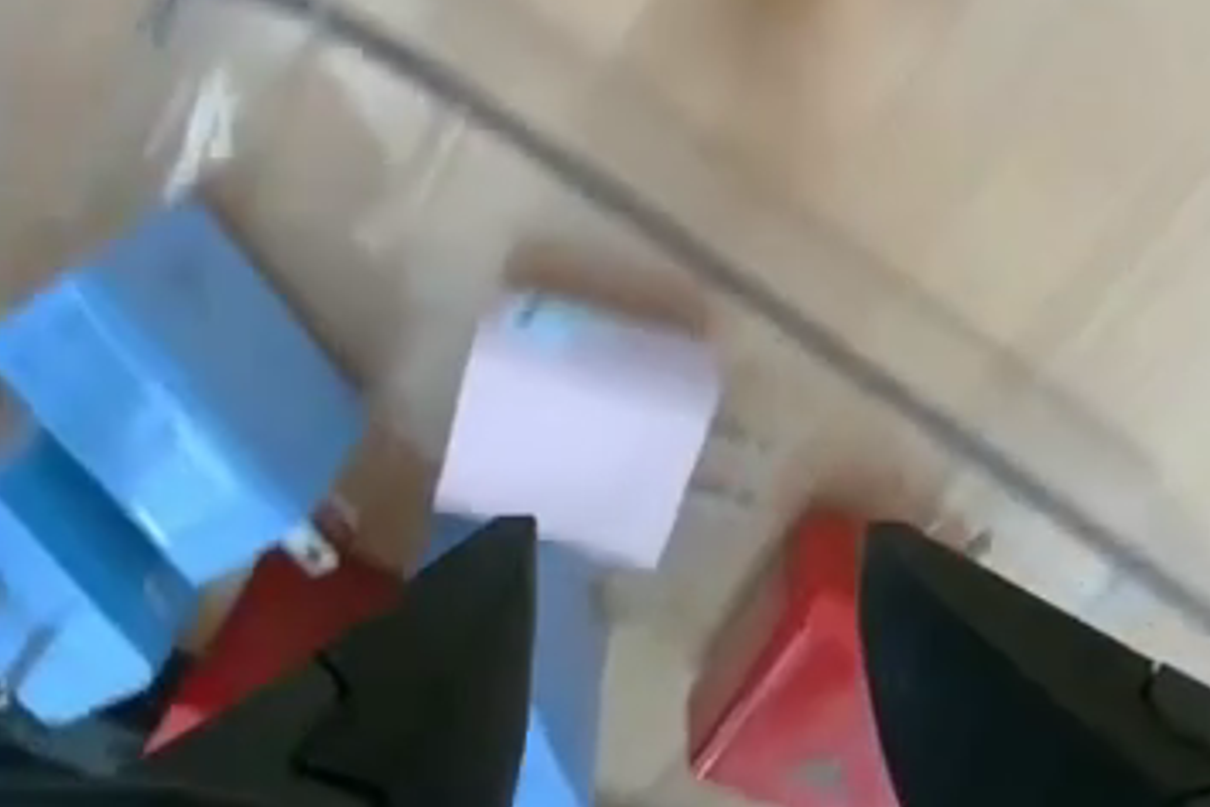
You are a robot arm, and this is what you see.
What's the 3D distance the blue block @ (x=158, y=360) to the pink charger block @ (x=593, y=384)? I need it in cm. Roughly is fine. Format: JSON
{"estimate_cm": 7}
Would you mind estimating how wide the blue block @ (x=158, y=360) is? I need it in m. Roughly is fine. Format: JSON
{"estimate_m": 0.05}
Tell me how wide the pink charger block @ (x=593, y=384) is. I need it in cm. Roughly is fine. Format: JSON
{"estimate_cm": 4}
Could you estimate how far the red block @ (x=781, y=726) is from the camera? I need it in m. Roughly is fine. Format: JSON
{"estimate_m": 0.22}
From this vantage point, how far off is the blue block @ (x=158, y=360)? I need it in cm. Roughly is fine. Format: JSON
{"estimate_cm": 18}
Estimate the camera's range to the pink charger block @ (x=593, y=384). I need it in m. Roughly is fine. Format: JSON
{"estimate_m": 0.19}
